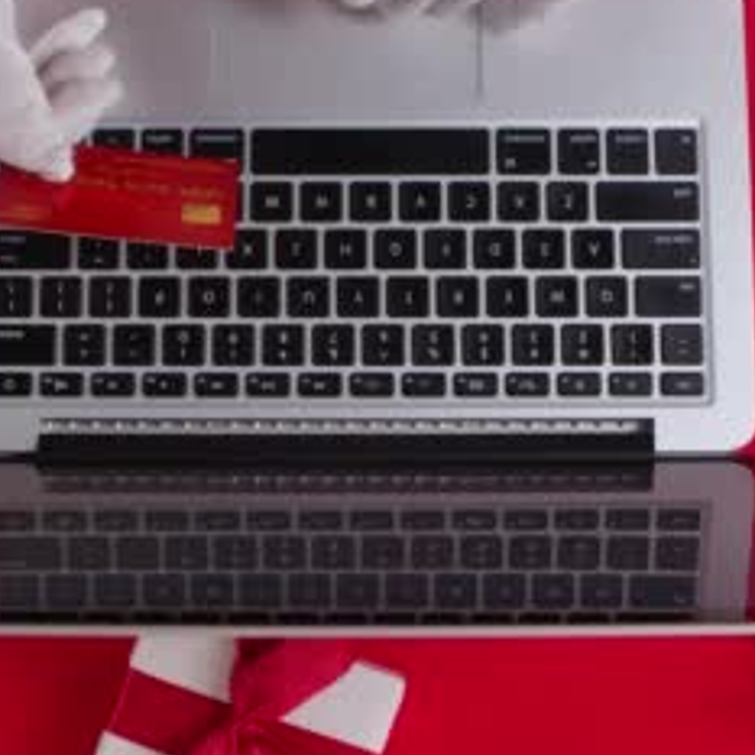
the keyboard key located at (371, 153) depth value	0.881 metres.
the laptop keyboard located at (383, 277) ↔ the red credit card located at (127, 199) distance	0.100 metres.
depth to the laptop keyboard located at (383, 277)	0.872 metres.
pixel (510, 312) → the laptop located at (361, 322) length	0.056 metres.
